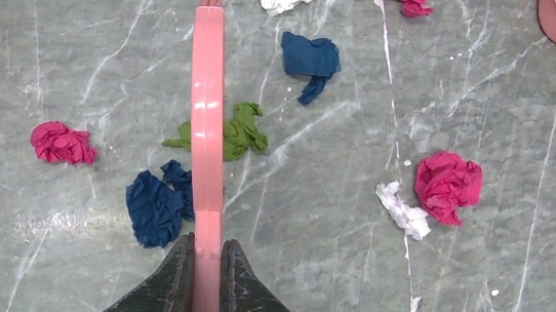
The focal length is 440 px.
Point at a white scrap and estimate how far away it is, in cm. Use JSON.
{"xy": [409, 217], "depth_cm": 38.6}
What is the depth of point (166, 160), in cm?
36.7
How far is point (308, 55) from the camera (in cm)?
38.5
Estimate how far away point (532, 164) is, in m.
0.43
